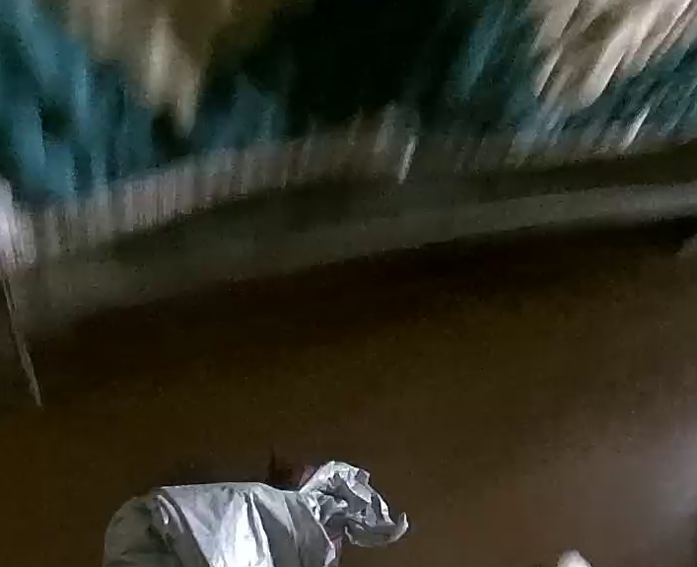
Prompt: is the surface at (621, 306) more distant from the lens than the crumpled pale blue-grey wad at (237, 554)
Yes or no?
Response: yes

